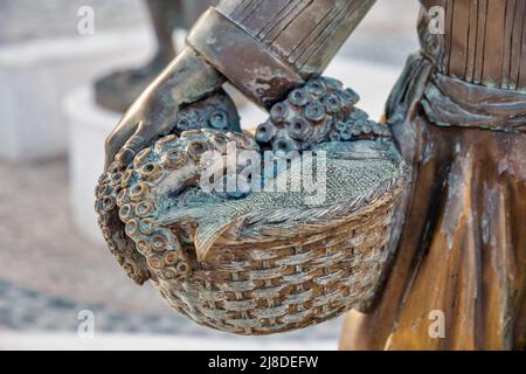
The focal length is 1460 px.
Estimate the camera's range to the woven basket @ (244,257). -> 1.79 metres
